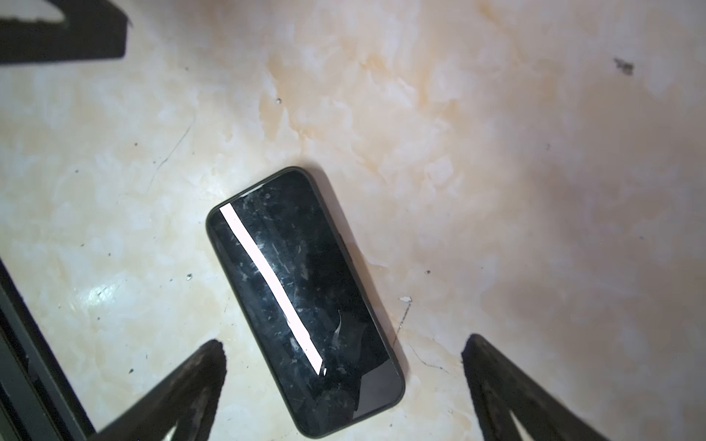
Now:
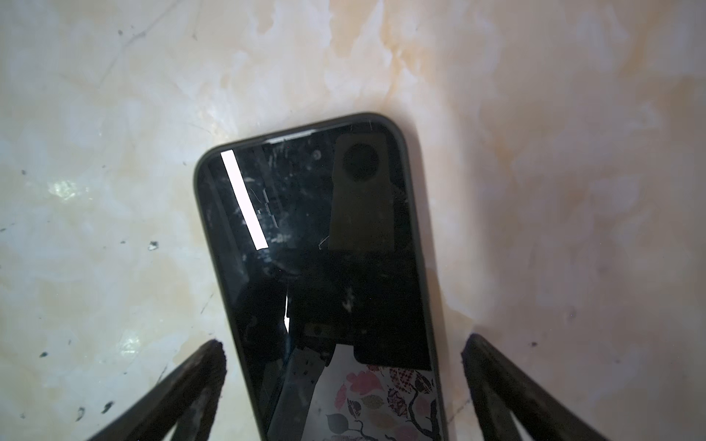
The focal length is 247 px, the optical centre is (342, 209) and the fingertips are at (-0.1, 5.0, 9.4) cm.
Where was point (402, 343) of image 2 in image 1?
[342, 288]
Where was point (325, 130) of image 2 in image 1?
[269, 182]
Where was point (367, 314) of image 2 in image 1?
[317, 278]
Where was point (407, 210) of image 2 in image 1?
[322, 211]
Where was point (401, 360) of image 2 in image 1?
[345, 301]
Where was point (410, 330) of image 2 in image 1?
[345, 281]
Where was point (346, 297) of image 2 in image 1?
[302, 271]
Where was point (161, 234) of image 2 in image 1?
[193, 268]
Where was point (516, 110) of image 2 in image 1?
[371, 141]
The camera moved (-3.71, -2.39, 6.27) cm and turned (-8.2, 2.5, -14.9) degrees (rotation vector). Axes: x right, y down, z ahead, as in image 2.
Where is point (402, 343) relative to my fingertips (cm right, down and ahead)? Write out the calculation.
Match in image 1: (342, 288)
Lens distortion: small
Corrected for the turn = (342, 288) rotated by (8.2, -2.5, 14.9) degrees = (316, 247)
Shift in y = 247 - 343 = -96 px
Pixels from centre = 247 - 209 = 38 px
Depth = (focal length * move down - pixels from centre * move ahead) / shift = (247 * (-2.39) - 38 * 6.27) / (-96) = (-590.33 - 238.26) / (-96) = -828.59 / (-96) = 8.6 cm
Right of the camera ≈ 2.1 cm
Down from the camera ≈ 4.4 cm
From the fingertips = (right, down, depth) - fingertips = (2.1, 4.4, 8.6) - (-0.1, 5.0, 9.4) = (2.2, -0.6, -0.8) cm
Between the fingers? maybe
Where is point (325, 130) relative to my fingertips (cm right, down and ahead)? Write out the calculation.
Match in image 1: (269, 182)
Lens distortion: small
Corrected for the turn = (269, 182) rotated by (8.2, -2.5, 14.9) degrees = (269, 125)
Shift in x = 269 - 325 = -56 px
Pixels from centre = 269 - 342 = -73 px
Depth = (focal length * move right - pixels from centre * move ahead) / shift = (247 * (-3.71) - (-73) * 6.27) / (-56) = (-916.37 - (-457.71)) / (-56) = -458.66 / (-56) = 8.2 cm
Right of the camera ≈ -0.5 cm
Down from the camera ≈ -2.4 cm
From the fingertips = (right, down, depth) - fingertips = (-0.5, -2.4, 8.2) - (-0.1, 5.0, 9.4) = (-0.4, -7.4, -1.2) cm
Between the fingers? no
